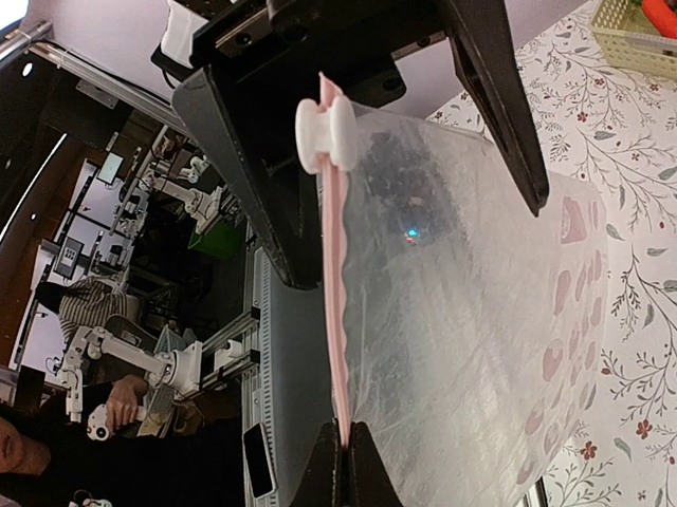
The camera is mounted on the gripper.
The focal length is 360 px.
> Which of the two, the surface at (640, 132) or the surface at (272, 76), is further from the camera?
The surface at (640, 132)
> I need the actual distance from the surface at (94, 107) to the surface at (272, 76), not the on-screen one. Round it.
~83 cm
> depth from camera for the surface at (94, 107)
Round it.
~67 cm
